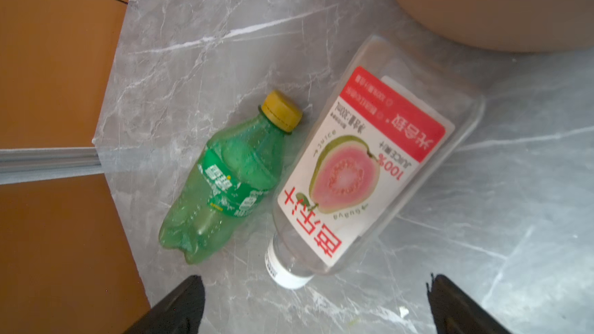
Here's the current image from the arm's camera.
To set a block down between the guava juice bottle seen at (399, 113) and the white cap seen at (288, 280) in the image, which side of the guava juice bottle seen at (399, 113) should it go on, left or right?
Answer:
Left.
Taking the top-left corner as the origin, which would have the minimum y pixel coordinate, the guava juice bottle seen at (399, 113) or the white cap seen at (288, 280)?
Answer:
The guava juice bottle.
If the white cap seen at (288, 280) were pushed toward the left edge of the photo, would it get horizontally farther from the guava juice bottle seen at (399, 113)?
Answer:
Yes.
